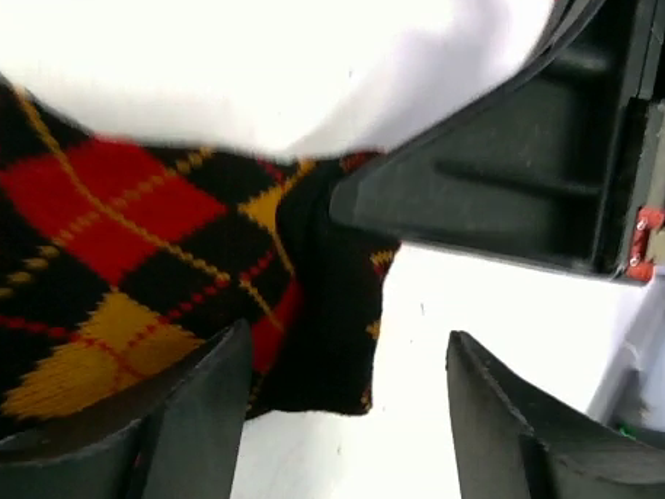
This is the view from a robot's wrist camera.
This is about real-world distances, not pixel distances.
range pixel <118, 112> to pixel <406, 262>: 0.131 m
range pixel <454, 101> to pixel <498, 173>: 0.122 m
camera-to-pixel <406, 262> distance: 0.238 m
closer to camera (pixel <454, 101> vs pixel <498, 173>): pixel <498, 173>
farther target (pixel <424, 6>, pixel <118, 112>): pixel <424, 6>
